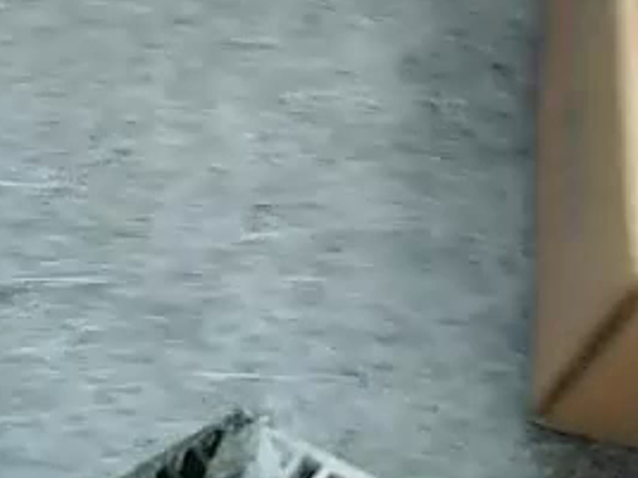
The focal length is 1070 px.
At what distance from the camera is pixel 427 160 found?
24.5 centimetres

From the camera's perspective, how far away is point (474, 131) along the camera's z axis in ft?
0.83

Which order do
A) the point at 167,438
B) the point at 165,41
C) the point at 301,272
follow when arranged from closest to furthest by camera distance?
the point at 167,438 → the point at 301,272 → the point at 165,41

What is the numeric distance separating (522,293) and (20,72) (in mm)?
121

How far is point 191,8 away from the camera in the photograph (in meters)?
0.26

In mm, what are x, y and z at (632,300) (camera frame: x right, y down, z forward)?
(50, 10, 172)

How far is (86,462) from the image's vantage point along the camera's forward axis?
0.624 ft

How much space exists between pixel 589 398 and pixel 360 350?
0.148ft

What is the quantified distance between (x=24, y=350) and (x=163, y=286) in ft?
0.10

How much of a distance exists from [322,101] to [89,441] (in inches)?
3.91

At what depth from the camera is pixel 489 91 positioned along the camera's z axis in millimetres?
261

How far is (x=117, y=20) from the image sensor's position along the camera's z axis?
10.09 inches

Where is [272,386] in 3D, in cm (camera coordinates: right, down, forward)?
(-0.9, 2.8, 20.5)

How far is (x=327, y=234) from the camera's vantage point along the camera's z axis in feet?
0.75

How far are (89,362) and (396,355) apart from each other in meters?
0.06

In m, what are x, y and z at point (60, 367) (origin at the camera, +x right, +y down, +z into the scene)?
(-0.048, 0.024, 0.201)

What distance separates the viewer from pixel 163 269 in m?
0.22

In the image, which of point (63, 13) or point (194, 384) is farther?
point (63, 13)

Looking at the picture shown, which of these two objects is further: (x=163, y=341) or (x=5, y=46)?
(x=5, y=46)

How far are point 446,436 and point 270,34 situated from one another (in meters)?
0.11

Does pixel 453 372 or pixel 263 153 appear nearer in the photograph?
pixel 453 372

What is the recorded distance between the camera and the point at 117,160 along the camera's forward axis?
232 millimetres

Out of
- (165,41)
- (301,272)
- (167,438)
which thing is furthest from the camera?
(165,41)
